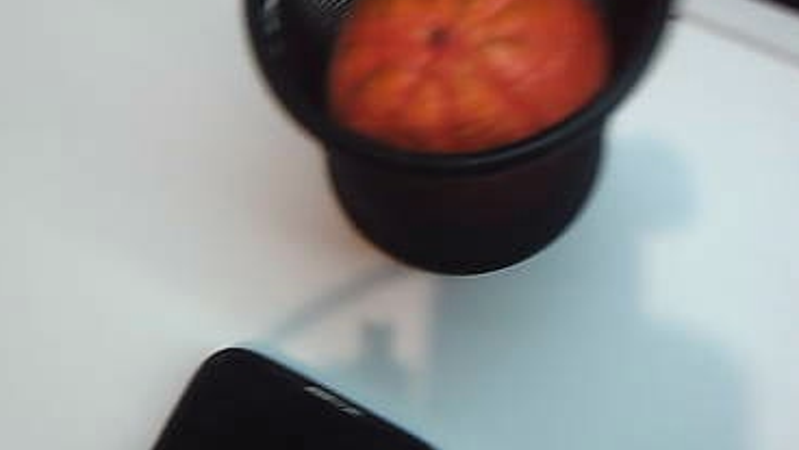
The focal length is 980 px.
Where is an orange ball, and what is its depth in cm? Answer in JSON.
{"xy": [470, 46], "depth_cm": 21.3}
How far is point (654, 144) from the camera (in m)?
0.283
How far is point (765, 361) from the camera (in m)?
0.262
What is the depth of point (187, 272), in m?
0.301
